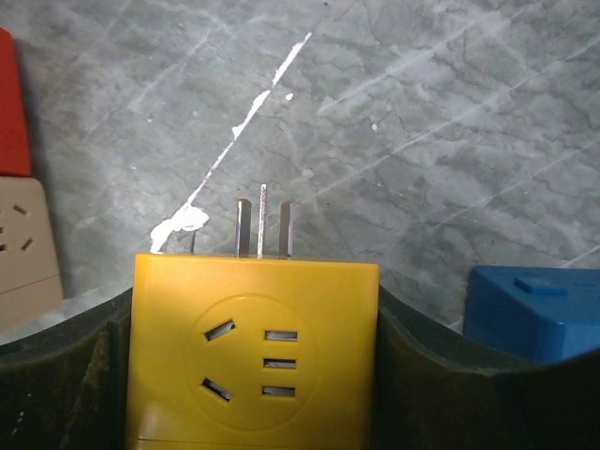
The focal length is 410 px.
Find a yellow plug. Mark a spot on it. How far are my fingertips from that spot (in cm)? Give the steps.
Where the fingertips would meet: at (261, 276), depth ~ 14.9 cm
Yellow plug: at (254, 327), depth ~ 9.4 cm
Forward = object depth - fingertip depth = 9.4 - 14.9 = -5.5 cm
Right of the fingertips ~ 0.0 cm
Down from the fingertips ~ 0.5 cm
Distance = sqrt(forward**2 + right**2 + down**2) = sqrt((-5.5)**2 + 0.0**2 + 0.5**2) = 5.5 cm
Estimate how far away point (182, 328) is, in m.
0.094
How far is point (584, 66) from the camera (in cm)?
15.5
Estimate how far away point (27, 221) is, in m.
0.162
